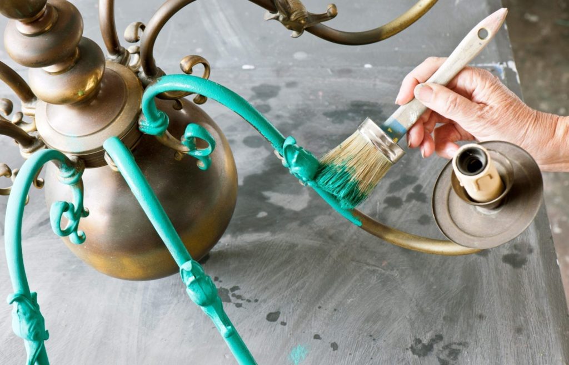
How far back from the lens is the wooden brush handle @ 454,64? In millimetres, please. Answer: 731 millimeters.
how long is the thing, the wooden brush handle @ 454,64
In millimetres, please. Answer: 137 millimeters.
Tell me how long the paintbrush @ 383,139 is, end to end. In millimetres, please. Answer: 222 millimeters.
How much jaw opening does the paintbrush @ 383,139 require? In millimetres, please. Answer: 44 millimeters.
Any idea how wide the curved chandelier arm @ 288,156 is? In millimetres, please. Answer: 21 millimeters.
